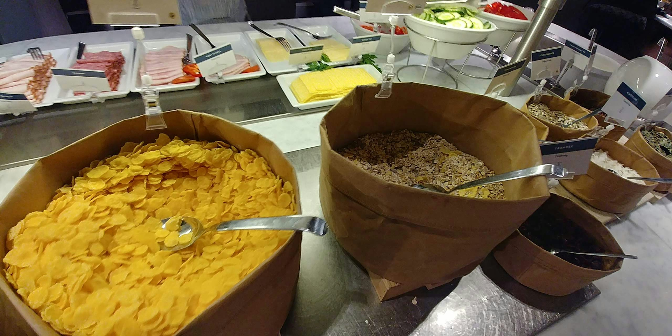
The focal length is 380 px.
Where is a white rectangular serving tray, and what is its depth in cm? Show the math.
Pixel: (321, 103)
Opposite edges: (285, 95), (382, 74)
Apparent size = √((382 - 285)² + (95 - 74)²) = 99 px
True size ≈ 21.7 cm
Depth = focal length · true size / apparent size = 380 · 21.7 / 99 = 83.3 cm
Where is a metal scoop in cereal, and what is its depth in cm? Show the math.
Pixel: (194, 228)
Opposite edges: (156, 234), (326, 222)
Apparent size = √((326 - 156)² + (234 - 222)²) = 170 px
True size ≈ 19.1 cm
Depth = focal length · true size / apparent size = 380 · 19.1 / 170 = 42.7 cm
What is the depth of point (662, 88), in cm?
78.8
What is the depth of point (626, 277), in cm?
64.9
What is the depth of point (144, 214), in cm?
46.8
